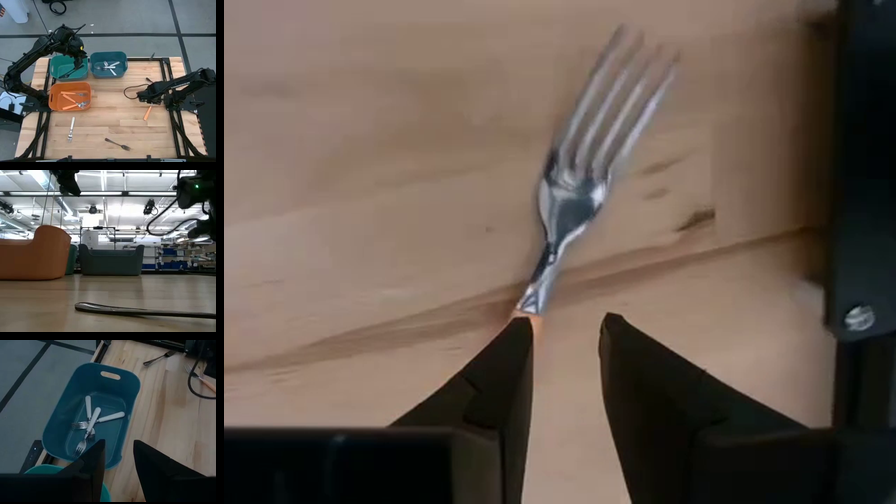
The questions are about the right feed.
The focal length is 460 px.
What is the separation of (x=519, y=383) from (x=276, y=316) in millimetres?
116

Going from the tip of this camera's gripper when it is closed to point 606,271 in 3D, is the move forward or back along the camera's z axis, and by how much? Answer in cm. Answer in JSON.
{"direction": "forward", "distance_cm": 5.4}

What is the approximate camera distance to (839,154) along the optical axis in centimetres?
14.9

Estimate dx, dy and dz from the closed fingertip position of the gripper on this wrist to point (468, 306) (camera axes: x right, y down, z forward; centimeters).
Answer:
(-3.5, 0.0, 4.8)

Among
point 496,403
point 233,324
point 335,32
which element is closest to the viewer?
point 496,403

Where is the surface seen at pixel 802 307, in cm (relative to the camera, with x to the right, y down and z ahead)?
(9.7, 2.2, 18.7)

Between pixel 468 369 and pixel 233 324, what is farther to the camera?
pixel 233 324

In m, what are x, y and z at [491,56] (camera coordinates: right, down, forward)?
(-0.020, -0.058, 0.133)

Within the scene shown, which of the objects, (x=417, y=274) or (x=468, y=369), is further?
(x=417, y=274)

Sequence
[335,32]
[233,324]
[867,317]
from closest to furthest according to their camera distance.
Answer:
1. [335,32]
2. [233,324]
3. [867,317]

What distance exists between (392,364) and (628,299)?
0.09m

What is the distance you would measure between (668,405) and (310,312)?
0.13m

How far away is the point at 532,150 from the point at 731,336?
0.360ft

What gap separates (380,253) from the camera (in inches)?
5.72

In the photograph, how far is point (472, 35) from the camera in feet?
0.43

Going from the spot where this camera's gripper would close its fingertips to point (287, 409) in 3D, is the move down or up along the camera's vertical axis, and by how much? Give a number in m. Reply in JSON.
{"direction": "down", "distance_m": 0.039}

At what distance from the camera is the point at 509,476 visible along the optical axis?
65 millimetres

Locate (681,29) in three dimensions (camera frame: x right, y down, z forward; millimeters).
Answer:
(37, -69, 142)

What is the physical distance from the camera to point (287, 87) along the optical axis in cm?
12.4

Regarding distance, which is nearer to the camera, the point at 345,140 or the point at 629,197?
the point at 345,140

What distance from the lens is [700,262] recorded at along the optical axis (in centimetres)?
17.1

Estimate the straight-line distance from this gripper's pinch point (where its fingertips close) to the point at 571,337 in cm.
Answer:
6.2

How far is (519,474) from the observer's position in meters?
0.08

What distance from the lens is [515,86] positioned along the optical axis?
0.14m

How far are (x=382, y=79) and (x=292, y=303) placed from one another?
80mm

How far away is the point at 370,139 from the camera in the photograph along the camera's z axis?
133 mm
